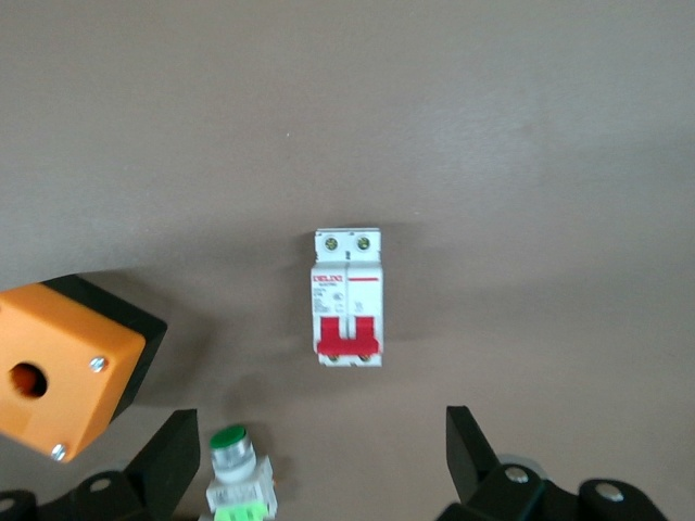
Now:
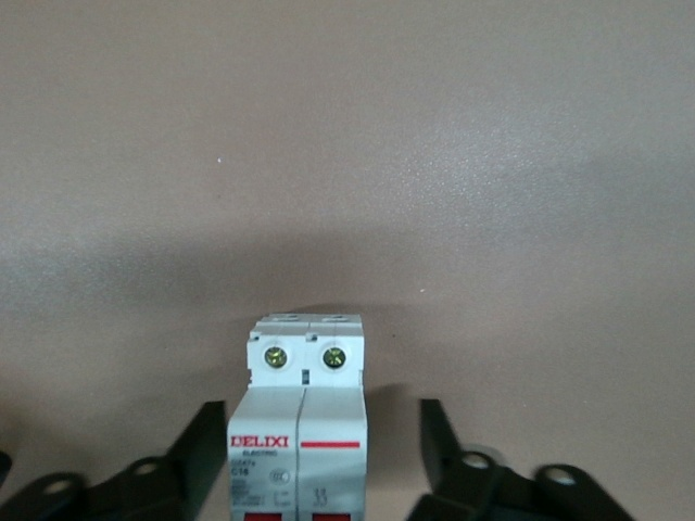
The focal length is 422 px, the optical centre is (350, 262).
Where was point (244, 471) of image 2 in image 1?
[320, 294]
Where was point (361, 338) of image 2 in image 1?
[378, 233]
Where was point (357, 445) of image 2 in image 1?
[377, 279]
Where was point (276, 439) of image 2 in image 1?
[335, 277]
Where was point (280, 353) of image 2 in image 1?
[334, 241]
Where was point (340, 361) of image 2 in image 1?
[366, 246]
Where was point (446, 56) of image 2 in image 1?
[428, 63]
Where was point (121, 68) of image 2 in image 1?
[226, 80]
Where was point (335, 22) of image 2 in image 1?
[357, 44]
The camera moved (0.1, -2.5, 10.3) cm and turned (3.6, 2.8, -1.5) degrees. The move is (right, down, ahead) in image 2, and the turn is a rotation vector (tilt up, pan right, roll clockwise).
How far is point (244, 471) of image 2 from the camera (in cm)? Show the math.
Match in image 1: (320, 294)
Lens distortion: small
Without the rotation = (320, 294) rotated by (-3.6, -2.8, 1.5) degrees = (298, 320)
Shift in y = 320 - 471 = -151 px
Pixels from centre = 320 - 262 = 58 px
Depth = (focal length * move down - pixels from centre * move ahead) / shift = (422 * (-2.5) - 58 * 10.3) / (-151) = (-1055 - 597.4) / (-151) = -1652.4 / (-151) = 10.9 cm
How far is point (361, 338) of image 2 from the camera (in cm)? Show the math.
Match in image 1: (378, 233)
Lens distortion: small
Without the rotation = (378, 233) rotated by (-3.6, -2.8, 1.5) degrees = (358, 260)
Shift in y = 260 - 338 = -78 px
Pixels from centre = 260 - 262 = -2 px
Depth = (focal length * move down - pixels from centre * move ahead) / shift = (422 * (-2.5) - (-2) * 10.3) / (-78) = (-1055 - (-20.6)) / (-78) = -1034.4 / (-78) = 13.3 cm
